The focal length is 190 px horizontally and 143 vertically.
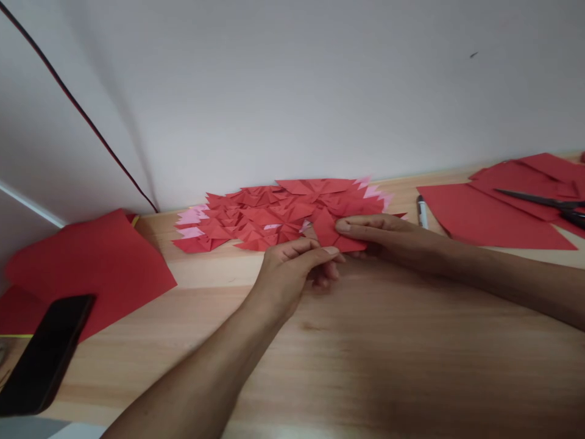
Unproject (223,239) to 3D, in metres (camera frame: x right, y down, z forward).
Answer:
(-0.117, 0.046, 0.313)

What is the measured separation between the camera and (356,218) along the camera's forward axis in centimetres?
25.3

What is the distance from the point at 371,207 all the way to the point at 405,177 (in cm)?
11.7

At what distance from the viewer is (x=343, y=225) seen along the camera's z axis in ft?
0.796

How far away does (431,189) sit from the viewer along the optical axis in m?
0.373

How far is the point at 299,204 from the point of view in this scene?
13.28 inches

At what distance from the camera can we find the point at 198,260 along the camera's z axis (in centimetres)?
29.4

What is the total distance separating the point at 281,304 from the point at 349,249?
10.6 cm

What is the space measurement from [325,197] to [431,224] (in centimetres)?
14.8

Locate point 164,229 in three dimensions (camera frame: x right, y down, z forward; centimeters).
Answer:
(-27.1, 2.7, 36.2)

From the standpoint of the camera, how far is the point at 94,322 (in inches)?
9.00

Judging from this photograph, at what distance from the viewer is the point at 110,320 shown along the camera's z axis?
0.230 m

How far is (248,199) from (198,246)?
14.2cm

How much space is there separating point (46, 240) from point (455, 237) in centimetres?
71.9

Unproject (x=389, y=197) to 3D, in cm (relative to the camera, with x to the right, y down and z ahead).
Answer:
(14.4, -4.5, 34.6)

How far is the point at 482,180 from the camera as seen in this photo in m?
0.379

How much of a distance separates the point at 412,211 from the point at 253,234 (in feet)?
0.807

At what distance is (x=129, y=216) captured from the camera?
37.6 cm
